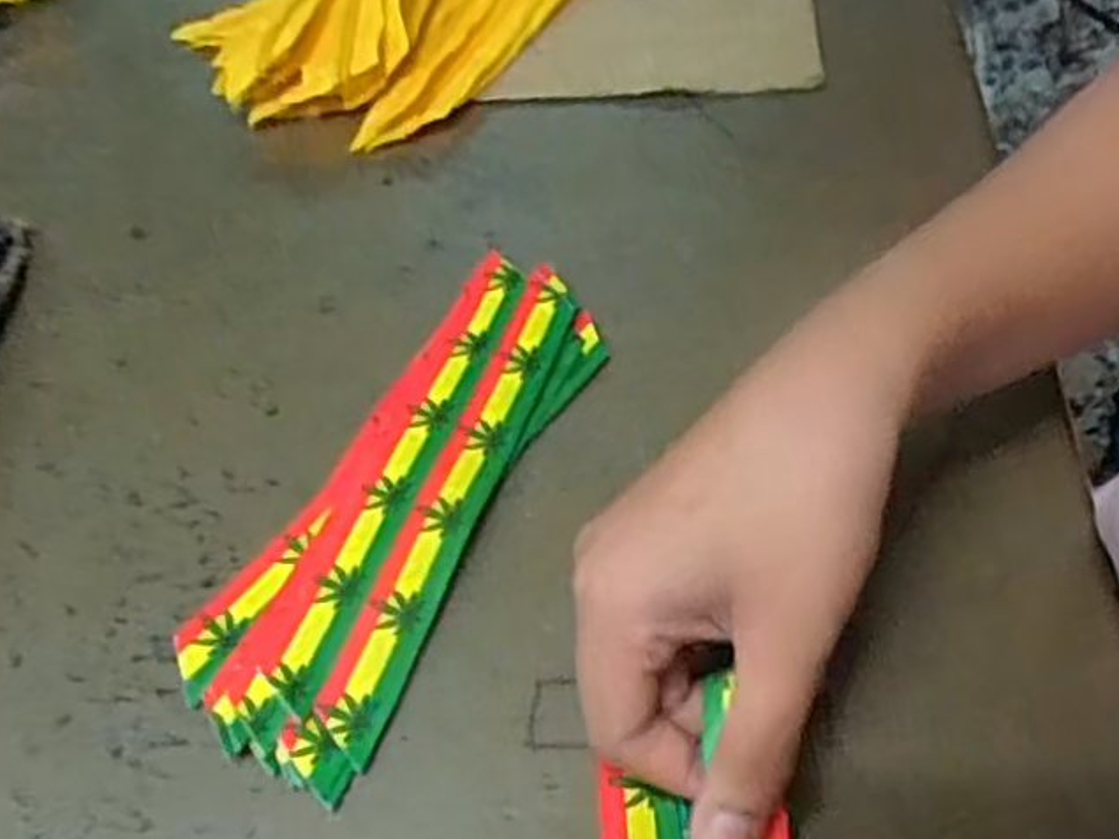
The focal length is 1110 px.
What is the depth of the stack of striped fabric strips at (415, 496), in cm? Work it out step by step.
Edge pixels: (549, 266), (256, 761)
True size ≈ 17.9 cm
Size in the image = √((549 − 256)² + (761 − 266)²) = 575 px
Depth = focal length × true size ÷ size in the image = 1110 × 17.9 ÷ 575 = 34.6 cm
